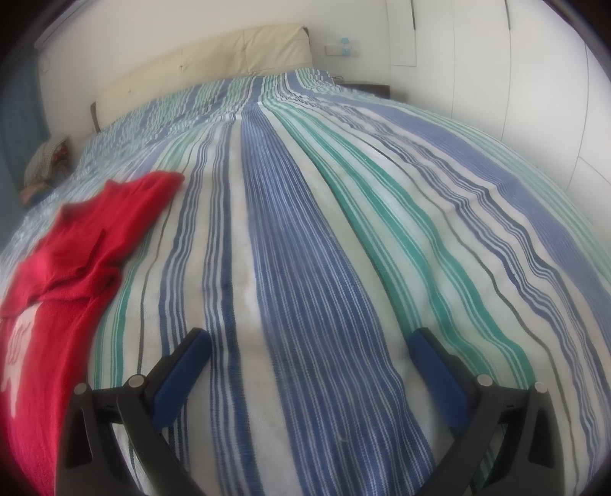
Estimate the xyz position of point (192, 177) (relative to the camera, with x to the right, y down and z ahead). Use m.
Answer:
(-0.125, -0.094, 0.223)

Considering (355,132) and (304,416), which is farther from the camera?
(355,132)

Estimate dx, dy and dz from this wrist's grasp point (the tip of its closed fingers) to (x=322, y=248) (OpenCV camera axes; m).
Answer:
(0.008, -0.045, 0.005)

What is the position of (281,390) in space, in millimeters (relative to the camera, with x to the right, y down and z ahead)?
(-10, 51, 84)

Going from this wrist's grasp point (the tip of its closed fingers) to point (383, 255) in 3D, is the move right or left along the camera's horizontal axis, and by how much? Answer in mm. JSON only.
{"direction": "right", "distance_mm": 41}

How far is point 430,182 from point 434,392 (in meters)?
0.158

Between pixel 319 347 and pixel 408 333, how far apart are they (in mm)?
40

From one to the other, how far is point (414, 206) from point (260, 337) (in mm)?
129

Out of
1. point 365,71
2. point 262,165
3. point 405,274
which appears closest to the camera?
point 405,274

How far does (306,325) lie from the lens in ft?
0.341

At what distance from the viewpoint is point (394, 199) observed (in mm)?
156

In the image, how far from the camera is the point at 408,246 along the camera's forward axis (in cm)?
12.8

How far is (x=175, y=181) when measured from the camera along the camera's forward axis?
19.6cm

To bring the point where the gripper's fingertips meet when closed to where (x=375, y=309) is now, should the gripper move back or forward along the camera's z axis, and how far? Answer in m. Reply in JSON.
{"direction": "back", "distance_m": 0.024}

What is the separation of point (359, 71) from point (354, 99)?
4.513 ft

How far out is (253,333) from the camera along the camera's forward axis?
4.06 inches

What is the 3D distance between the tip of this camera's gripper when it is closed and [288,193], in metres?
0.104

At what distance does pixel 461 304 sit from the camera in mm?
99

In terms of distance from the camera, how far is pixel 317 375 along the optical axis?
3.45 inches

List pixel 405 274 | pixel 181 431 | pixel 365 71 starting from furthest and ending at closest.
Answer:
pixel 365 71 > pixel 405 274 > pixel 181 431

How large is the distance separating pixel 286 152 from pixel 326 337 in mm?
202

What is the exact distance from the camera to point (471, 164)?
0.583ft

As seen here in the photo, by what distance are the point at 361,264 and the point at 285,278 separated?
0.134 ft

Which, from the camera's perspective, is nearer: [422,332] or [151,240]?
[422,332]

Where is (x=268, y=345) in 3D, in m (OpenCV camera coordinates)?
(-0.017, 0.036, 0.099)

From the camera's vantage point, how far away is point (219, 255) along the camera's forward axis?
0.141 meters

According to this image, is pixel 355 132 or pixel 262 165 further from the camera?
pixel 355 132
